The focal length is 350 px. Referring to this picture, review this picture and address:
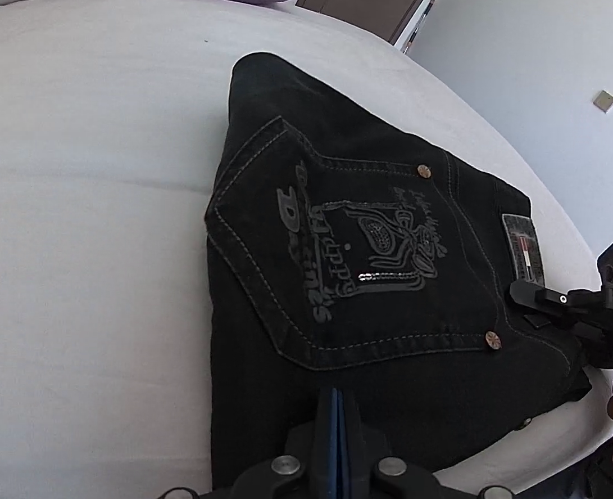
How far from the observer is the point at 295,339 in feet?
0.39

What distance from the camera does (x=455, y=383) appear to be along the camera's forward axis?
0.13 m

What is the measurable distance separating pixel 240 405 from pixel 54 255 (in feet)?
0.36

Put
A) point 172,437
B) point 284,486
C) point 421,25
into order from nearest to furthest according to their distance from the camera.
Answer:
point 284,486 → point 172,437 → point 421,25

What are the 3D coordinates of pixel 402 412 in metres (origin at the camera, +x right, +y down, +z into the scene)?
(0.035, 0.060, 0.116)

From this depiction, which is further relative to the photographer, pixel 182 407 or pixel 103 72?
pixel 103 72

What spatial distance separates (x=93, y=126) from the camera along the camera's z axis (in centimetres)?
20.0

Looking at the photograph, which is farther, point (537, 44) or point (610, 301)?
point (537, 44)

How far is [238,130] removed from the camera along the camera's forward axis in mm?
169

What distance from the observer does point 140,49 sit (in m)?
0.33

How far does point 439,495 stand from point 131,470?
93mm

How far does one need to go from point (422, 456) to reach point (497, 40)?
8.208 ft

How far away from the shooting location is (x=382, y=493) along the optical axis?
0.06m

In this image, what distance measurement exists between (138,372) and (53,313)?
0.05 m

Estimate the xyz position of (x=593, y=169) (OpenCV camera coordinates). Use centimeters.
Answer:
(122.1, -42.2, 111.2)

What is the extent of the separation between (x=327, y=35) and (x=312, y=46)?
0.779 ft

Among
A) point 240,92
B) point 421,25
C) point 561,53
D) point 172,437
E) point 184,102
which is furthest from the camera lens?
point 421,25

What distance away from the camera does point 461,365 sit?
0.14 metres

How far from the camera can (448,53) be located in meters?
2.24

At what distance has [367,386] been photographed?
117mm

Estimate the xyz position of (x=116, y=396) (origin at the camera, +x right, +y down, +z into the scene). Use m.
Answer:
(-0.068, 0.048, 0.101)

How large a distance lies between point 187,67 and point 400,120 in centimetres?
26.3

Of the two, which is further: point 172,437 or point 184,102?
point 184,102
